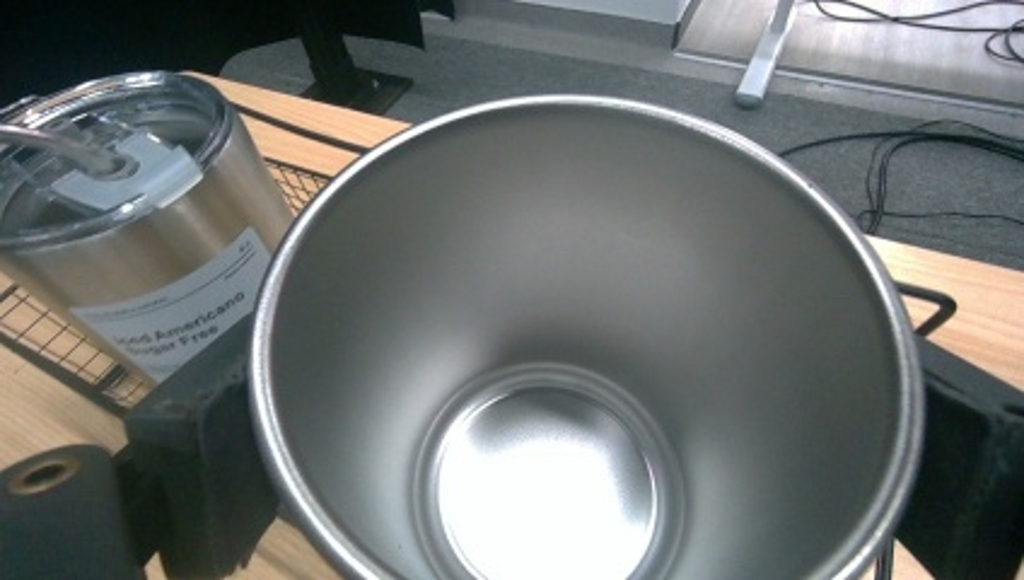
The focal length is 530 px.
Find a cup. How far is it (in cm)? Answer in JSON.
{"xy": [580, 351], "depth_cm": 11.1}
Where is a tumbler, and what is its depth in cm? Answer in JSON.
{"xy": [134, 228], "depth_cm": 15.0}
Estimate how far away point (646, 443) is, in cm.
10.7
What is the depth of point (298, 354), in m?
0.07
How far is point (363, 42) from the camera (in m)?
1.82
